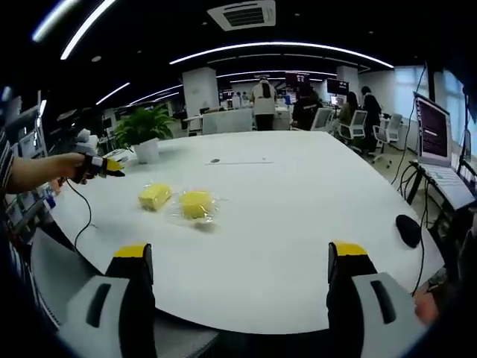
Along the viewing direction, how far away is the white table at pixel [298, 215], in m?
0.329 metres.
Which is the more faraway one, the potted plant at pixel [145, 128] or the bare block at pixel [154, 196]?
The potted plant.
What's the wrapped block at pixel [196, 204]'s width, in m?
0.080 metres.
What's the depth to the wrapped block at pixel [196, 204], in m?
0.355 metres.
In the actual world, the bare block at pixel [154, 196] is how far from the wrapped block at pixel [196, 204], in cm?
14.4 centimetres.
